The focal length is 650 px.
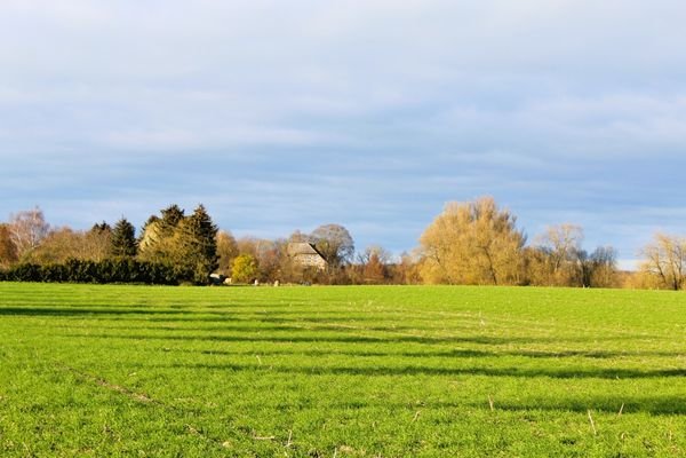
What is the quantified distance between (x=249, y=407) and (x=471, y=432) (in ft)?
10.3

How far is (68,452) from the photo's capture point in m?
6.91

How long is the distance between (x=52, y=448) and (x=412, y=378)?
266 inches

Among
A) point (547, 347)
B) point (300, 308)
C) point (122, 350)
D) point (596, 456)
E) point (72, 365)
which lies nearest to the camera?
point (596, 456)

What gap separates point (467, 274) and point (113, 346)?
217 feet

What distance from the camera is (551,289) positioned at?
55375mm

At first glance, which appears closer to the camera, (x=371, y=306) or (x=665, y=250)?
(x=371, y=306)

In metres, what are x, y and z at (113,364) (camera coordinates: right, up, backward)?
(-4.58, -2.71, -13.03)

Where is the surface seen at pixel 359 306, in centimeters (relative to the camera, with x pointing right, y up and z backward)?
(90, -419, -3541)

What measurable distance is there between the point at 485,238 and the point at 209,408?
73.3m

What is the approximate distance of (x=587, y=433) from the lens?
8.17 meters

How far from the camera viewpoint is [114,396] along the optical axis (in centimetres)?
984

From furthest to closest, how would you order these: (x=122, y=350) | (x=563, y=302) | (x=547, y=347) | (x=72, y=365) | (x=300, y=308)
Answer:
1. (x=563, y=302)
2. (x=300, y=308)
3. (x=547, y=347)
4. (x=122, y=350)
5. (x=72, y=365)

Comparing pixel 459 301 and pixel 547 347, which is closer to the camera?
pixel 547 347

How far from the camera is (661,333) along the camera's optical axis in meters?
23.4

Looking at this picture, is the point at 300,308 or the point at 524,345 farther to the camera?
the point at 300,308

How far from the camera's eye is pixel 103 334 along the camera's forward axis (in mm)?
18703

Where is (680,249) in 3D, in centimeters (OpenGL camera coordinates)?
(3958, -234, -7644)

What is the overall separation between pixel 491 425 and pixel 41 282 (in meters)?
64.5

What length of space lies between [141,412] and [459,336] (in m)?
13.7

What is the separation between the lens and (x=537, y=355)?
16406 millimetres

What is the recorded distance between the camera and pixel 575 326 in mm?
25750

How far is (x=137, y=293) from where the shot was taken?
4503 centimetres
